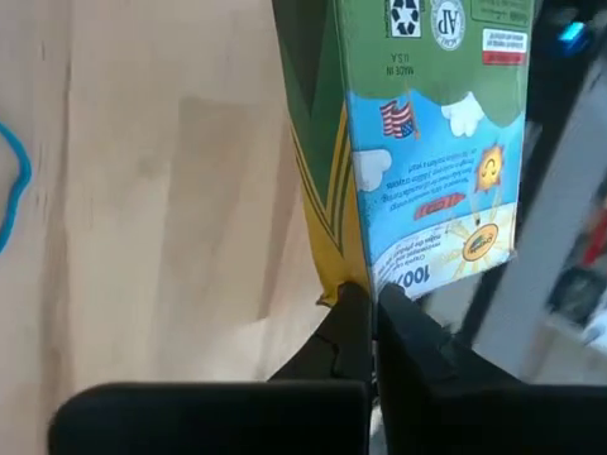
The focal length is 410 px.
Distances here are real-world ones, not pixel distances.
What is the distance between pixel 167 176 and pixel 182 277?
64 millimetres

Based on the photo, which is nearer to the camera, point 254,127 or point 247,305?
point 254,127

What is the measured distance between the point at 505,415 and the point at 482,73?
9.2cm

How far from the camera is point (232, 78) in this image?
8.47 inches

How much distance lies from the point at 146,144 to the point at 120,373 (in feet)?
0.434

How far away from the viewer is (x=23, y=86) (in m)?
0.158

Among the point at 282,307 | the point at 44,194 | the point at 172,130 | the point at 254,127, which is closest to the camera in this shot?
the point at 44,194

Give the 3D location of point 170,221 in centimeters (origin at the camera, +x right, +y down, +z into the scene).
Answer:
(-7.0, -0.3, 22.4)

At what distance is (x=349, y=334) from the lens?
0.073 meters

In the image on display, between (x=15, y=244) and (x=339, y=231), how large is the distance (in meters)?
0.148

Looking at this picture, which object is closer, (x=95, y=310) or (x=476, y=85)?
(x=476, y=85)

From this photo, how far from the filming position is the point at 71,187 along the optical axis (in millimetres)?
183

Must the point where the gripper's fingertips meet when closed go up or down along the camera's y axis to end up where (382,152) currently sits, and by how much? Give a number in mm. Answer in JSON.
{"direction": "up", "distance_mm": 36}

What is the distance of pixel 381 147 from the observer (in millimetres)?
91

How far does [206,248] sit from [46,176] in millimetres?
94

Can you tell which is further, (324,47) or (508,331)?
(508,331)

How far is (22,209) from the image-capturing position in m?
0.173

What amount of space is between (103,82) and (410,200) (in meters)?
0.142

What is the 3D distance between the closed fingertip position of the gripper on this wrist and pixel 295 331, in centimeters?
25.7

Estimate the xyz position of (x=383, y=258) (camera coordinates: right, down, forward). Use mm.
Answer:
(20, 8, 99)

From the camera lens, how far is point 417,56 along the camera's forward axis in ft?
0.295

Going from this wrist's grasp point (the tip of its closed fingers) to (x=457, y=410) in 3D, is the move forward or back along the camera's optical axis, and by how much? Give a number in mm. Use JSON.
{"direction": "back", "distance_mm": 59}

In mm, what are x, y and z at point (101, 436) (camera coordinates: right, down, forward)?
(-17, 18, 37)

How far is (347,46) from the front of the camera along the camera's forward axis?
0.080 m

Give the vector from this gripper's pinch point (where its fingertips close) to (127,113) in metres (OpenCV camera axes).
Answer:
(-0.097, -0.069, 0.078)

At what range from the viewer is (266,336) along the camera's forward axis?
32.6 centimetres

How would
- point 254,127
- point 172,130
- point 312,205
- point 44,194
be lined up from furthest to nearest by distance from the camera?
point 254,127, point 172,130, point 44,194, point 312,205
